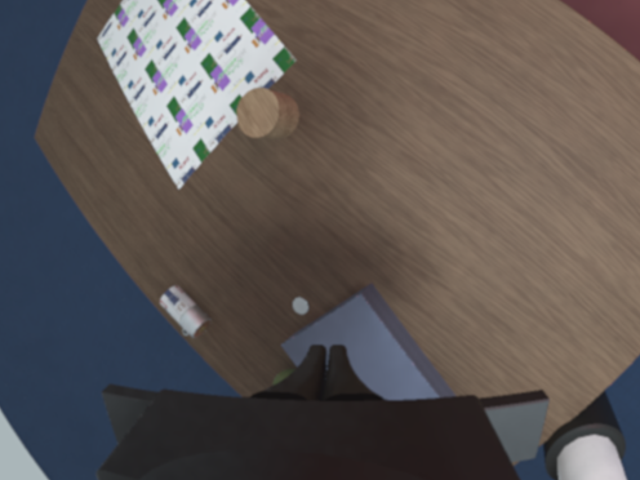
Input: Should you shift left or right to be lined up with the cylinder at (267, 114)?
Output: left
Input: Should you shift left or right to be lined up with the box at (373, 347)?
Output: right
Input: Should you shift left or right to be lined up with the coin at (301, 305)?
Output: left
Input: Should you shift left or right to be lined up with the sheet of paper at (189, 54)?
Output: left
